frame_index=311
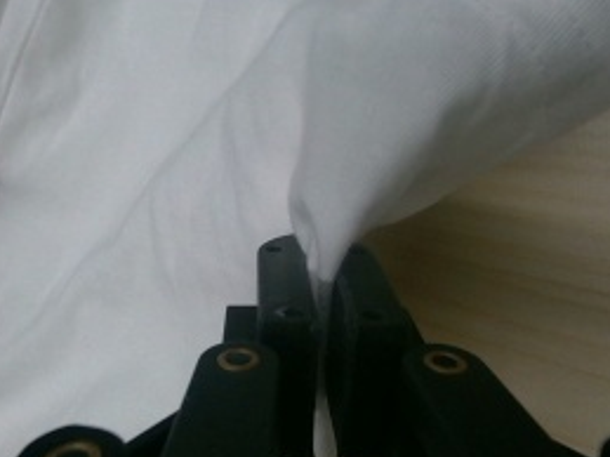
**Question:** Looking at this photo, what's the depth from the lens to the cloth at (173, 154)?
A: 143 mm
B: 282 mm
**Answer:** A: 143 mm

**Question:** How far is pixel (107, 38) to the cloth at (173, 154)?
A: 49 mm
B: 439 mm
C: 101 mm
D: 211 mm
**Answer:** A: 49 mm

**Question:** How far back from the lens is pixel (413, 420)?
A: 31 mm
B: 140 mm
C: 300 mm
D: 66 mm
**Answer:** D: 66 mm

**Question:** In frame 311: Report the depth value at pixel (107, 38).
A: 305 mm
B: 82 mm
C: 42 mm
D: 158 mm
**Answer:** D: 158 mm

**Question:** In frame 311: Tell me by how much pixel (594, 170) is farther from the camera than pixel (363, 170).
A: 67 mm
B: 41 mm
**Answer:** A: 67 mm

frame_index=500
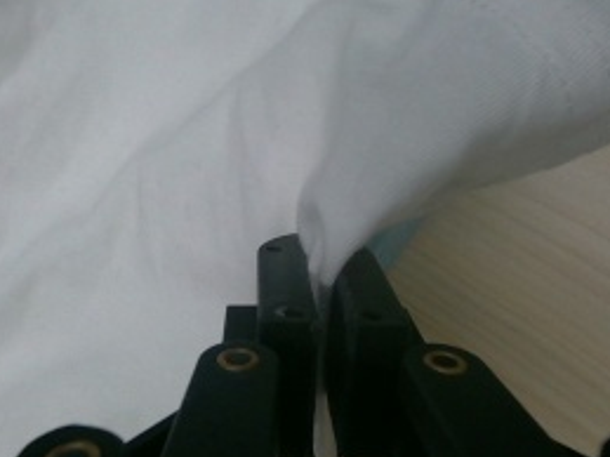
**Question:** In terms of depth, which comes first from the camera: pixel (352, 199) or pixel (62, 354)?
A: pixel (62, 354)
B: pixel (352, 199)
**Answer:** B: pixel (352, 199)

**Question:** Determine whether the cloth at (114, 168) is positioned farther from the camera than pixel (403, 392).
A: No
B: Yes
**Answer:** B: Yes

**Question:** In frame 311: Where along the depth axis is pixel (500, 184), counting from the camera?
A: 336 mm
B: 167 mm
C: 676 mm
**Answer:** B: 167 mm

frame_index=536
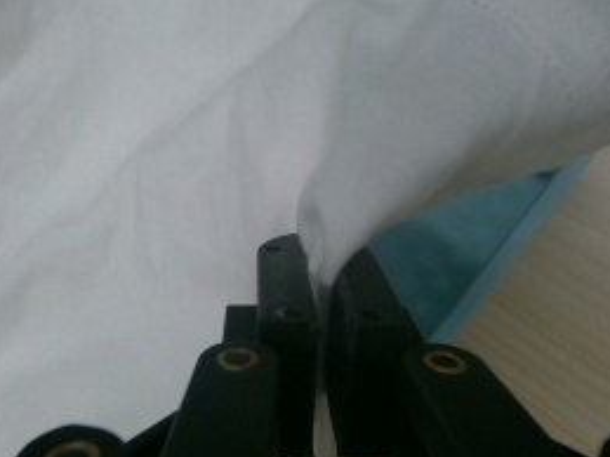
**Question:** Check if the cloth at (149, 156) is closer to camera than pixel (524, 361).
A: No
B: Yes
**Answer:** B: Yes

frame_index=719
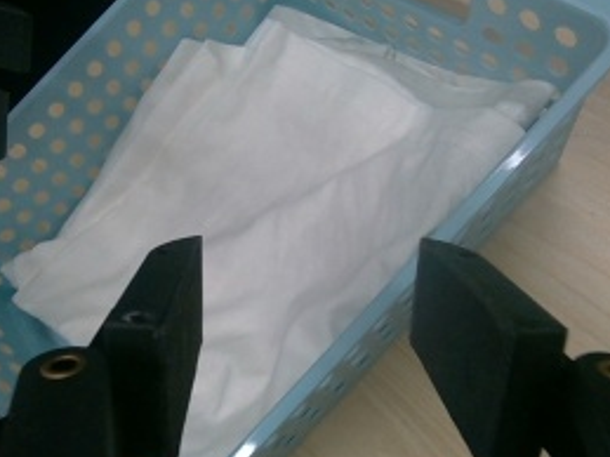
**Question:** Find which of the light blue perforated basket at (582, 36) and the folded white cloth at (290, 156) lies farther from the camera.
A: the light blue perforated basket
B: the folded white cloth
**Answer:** B: the folded white cloth

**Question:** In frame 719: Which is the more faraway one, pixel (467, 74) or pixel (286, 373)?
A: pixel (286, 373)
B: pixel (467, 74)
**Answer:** B: pixel (467, 74)

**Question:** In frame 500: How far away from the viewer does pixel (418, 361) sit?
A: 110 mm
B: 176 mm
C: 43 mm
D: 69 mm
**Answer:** D: 69 mm

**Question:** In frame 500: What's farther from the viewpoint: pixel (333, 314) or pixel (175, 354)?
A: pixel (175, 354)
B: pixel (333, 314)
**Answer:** A: pixel (175, 354)

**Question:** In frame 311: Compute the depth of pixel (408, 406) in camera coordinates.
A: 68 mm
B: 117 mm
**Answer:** A: 68 mm

